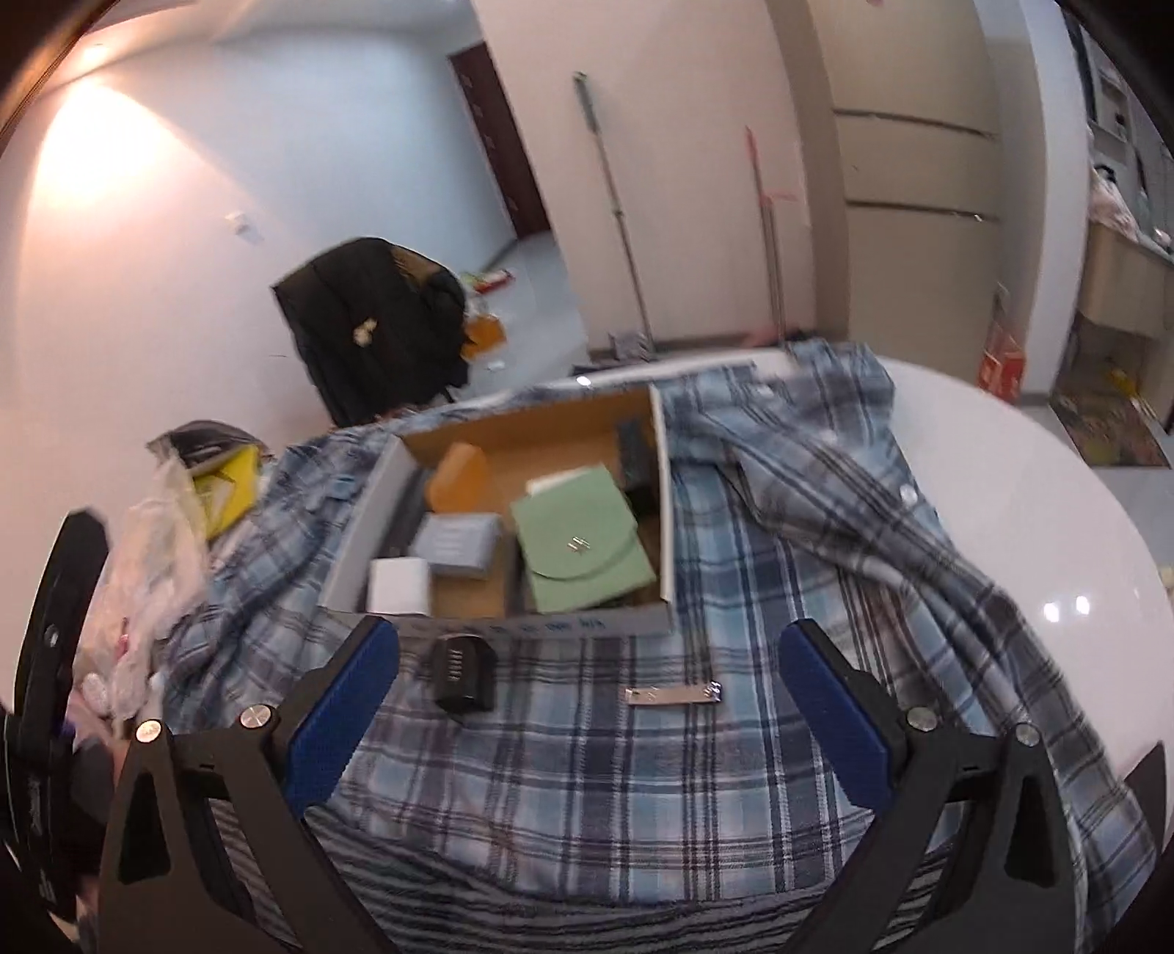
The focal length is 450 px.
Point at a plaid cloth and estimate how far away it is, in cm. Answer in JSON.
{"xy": [580, 813], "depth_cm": 18.7}
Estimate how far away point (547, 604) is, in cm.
25.6
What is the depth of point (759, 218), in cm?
128.6
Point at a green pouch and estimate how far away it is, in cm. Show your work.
Location: (577, 531)
Opposite edges: (527, 564), (635, 520)
Size in pixels = sqrt((635 - 527)^2 + (564 - 520)^2) = 117 px
Physical size: about 7.2 cm
Depth = focal length * physical size / size in pixels = 450 * 7.2 / 117 = 27.7 cm
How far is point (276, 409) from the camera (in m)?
1.65
